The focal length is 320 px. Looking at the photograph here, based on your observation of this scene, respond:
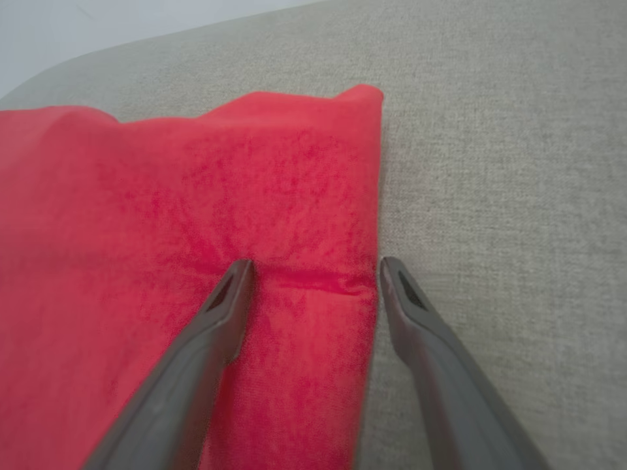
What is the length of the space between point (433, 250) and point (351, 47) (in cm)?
13.6

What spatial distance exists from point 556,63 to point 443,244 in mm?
96

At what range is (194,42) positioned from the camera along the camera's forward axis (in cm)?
27.4

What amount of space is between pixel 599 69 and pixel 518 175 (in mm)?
64

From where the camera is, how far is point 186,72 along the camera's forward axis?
0.229 m

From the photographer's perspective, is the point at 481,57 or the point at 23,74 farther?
the point at 23,74

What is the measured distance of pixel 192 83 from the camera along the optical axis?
21.3cm

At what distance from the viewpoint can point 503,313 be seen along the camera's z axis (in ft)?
0.255

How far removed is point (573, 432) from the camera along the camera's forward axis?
0.200ft

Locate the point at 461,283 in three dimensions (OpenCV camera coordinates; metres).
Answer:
(0.040, 0.013, 0.085)

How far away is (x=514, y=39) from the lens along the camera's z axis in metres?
0.140

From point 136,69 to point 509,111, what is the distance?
28.6cm

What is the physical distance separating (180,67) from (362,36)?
137 mm

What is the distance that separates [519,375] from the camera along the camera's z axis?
0.070 metres

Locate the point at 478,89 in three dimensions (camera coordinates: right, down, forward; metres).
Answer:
(0.064, -0.057, 0.125)

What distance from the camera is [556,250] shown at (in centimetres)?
8.1

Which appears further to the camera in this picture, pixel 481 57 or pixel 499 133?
pixel 481 57

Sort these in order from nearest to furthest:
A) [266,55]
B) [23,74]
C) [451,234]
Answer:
1. [451,234]
2. [266,55]
3. [23,74]

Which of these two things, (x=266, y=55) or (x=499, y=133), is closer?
(x=499, y=133)

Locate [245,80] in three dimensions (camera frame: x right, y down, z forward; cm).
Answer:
(-3.8, -8.8, 19.1)

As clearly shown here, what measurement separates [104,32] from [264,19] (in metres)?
0.500

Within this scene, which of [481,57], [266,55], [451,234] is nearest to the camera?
[451,234]

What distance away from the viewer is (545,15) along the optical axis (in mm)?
145
